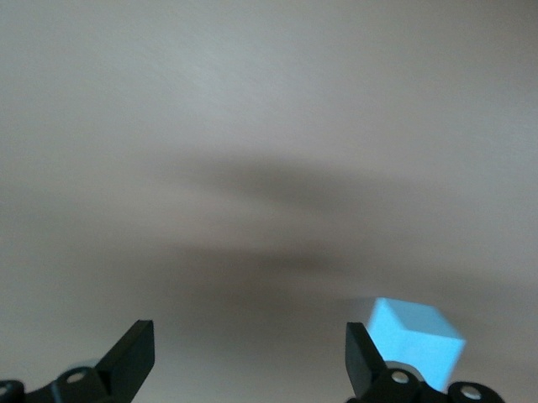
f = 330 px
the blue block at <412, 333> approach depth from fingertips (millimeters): 117
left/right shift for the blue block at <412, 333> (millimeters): right: 134
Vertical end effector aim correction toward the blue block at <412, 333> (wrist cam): down
